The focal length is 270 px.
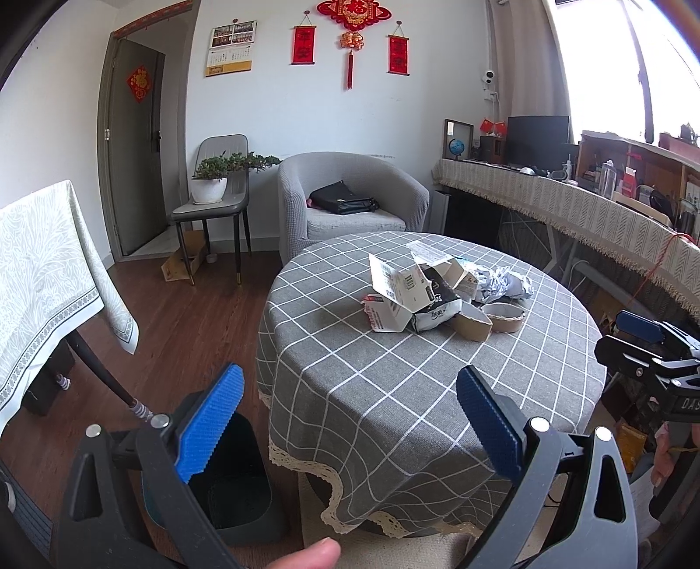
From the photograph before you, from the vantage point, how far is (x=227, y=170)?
4.119 feet

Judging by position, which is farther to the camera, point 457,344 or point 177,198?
point 177,198

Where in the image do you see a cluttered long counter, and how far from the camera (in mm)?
(569, 201), 692 mm

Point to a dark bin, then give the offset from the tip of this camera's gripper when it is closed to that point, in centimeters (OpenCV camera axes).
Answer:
(236, 486), offset (-27.3, 44.8, 35.9)

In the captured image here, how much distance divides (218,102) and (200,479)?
75.06 inches

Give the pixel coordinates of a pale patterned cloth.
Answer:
[44,285]

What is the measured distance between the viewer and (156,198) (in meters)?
2.100

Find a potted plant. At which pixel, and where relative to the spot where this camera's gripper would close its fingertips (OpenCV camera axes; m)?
(215, 180), offset (-0.704, -0.619, 1.087)

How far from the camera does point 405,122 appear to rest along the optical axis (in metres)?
1.508

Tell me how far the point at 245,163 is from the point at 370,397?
1494 mm

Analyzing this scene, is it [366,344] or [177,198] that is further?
[177,198]

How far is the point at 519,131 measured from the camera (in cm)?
127.4

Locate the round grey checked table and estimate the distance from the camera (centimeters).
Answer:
(394, 394), 19.4 centimeters

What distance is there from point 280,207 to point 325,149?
2.101 ft

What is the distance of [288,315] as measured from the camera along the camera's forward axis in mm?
279

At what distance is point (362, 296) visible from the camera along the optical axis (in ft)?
1.054

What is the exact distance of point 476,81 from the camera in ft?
4.437

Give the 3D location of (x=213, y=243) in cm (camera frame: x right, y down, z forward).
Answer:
(-94.0, -33.0, 170.1)

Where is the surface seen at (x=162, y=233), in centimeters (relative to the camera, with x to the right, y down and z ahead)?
(-186.5, -56.7, 219.8)

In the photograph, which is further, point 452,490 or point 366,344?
point 366,344

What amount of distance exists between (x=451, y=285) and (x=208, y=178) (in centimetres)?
134.1

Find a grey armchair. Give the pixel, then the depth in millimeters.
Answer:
(350, 197), 1417 millimeters

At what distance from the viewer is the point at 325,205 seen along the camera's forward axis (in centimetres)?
136.8
